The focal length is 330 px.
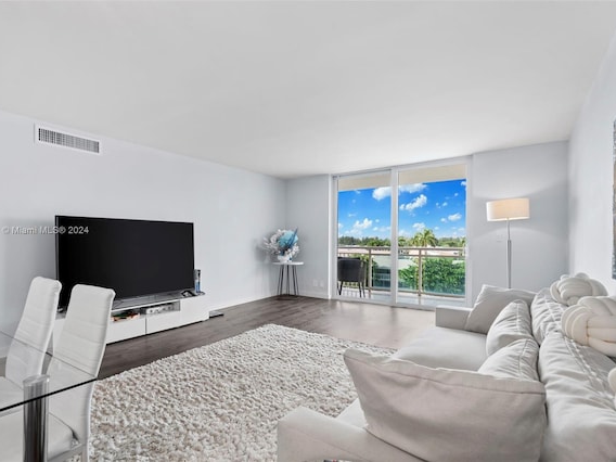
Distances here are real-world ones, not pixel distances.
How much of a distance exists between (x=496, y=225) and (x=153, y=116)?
4794 mm

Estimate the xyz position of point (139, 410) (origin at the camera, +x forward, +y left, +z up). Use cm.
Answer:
(220, 117, -124)

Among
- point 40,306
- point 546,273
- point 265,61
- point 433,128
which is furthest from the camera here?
point 546,273

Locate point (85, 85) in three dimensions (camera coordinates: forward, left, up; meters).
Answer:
(2.65, 1.86, 1.22)

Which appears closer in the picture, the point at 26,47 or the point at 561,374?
the point at 561,374

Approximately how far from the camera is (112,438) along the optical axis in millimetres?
1893

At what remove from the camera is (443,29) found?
6.73 feet

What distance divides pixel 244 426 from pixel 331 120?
2954mm

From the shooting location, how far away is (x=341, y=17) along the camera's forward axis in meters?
1.92

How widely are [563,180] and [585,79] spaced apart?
2.13 meters

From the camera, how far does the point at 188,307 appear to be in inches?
179

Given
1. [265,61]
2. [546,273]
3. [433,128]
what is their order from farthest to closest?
1. [546,273]
2. [433,128]
3. [265,61]

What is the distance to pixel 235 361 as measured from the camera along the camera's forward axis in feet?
10.2

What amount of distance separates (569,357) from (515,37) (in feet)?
6.51

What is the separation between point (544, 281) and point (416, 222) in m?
1.98

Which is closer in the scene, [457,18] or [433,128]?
[457,18]

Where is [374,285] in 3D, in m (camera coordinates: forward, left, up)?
(6.26, -1.26, -1.04)

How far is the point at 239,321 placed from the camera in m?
4.67

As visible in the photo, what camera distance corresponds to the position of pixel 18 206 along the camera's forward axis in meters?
3.31

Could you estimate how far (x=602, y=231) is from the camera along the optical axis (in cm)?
246

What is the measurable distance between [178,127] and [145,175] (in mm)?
1147

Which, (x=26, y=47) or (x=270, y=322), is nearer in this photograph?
(x=26, y=47)

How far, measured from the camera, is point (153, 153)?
4.57 m
